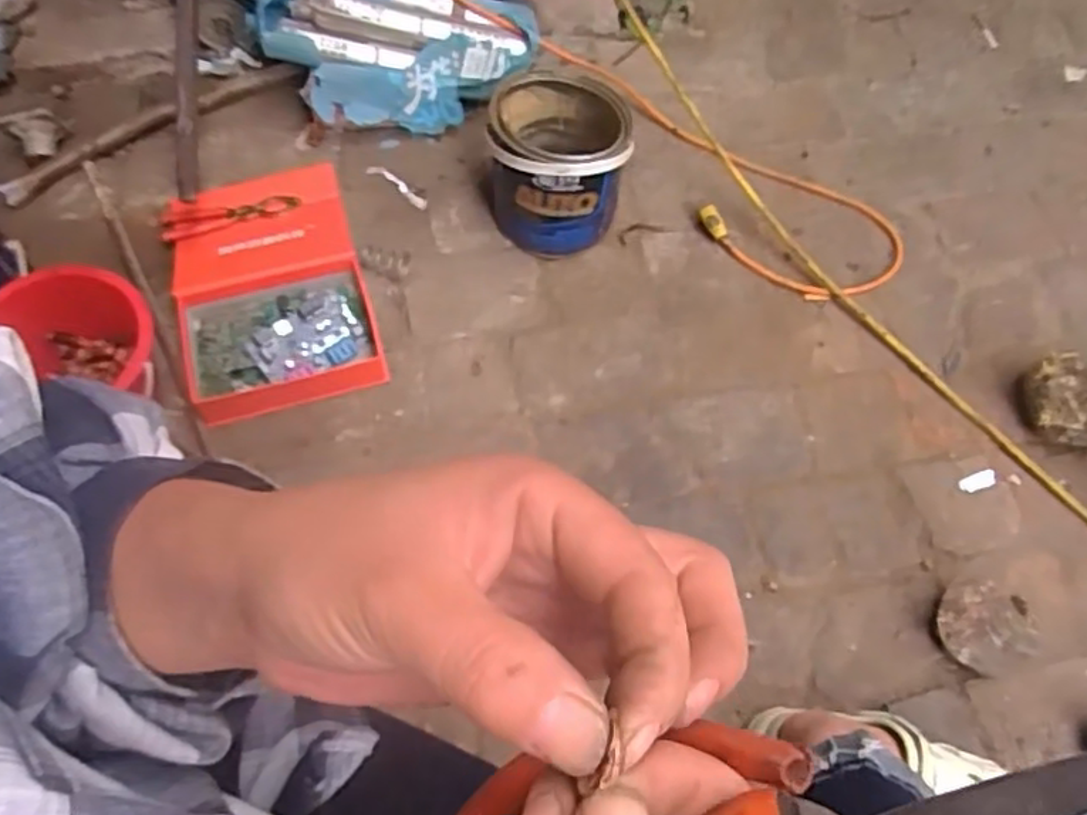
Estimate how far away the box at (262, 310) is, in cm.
98.1
